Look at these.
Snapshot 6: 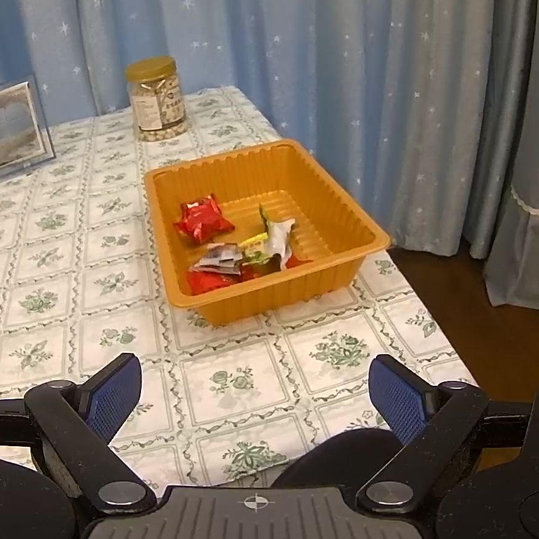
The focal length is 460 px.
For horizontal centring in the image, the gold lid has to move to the right.
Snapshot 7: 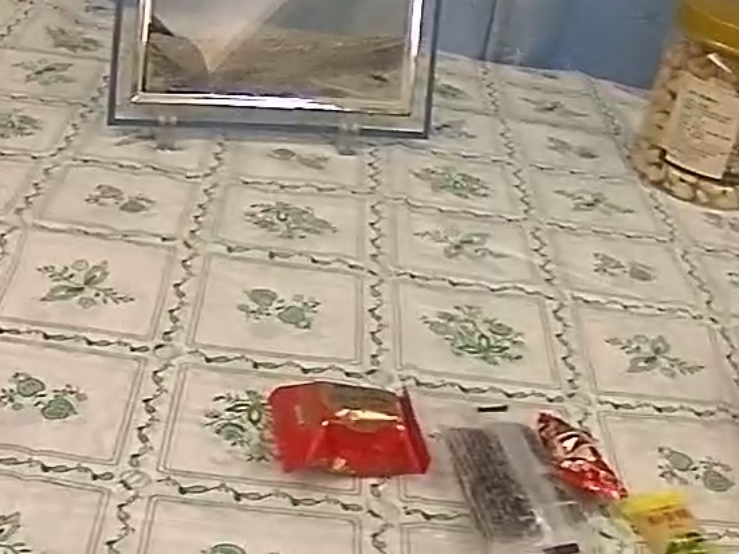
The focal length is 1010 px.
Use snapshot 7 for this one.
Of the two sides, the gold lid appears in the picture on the right.
